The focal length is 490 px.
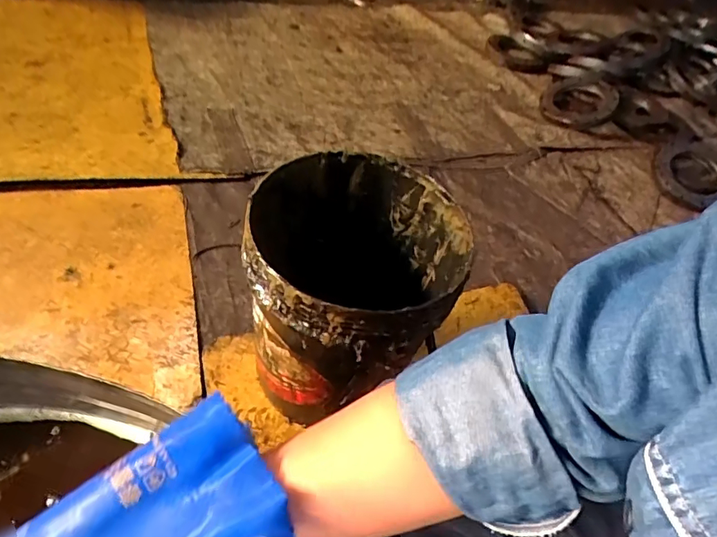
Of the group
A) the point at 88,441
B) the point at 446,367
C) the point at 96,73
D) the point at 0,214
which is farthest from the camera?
the point at 96,73

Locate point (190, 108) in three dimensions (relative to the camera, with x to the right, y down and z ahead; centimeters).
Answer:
(-43.1, -41.0, 126.5)

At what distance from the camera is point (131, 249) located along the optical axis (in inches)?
37.75

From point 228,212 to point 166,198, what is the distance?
0.15m

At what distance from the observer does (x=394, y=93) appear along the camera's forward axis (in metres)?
1.19

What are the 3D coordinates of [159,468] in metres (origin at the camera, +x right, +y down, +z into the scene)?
(-0.103, 0.104, 0.256)

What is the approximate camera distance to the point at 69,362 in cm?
79.7

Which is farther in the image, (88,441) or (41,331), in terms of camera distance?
(41,331)

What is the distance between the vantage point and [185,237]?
979mm

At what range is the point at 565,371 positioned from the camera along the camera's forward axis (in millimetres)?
238

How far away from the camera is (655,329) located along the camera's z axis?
220mm

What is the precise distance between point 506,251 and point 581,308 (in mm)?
838

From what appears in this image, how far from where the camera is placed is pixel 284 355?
0.65 meters

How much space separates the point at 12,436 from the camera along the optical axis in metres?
0.44

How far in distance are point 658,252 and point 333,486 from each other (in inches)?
8.64

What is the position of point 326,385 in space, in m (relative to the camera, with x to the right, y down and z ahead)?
(-0.044, 0.158, 0.667)

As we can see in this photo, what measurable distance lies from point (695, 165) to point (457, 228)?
1.24m

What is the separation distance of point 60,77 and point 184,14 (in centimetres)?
51.9

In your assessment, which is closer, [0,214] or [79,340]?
[79,340]

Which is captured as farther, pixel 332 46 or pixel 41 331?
pixel 332 46

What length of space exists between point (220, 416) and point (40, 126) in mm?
1220

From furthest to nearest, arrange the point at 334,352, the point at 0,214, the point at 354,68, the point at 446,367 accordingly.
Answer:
the point at 354,68 → the point at 0,214 → the point at 334,352 → the point at 446,367

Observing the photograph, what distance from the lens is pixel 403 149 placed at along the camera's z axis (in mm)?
1126
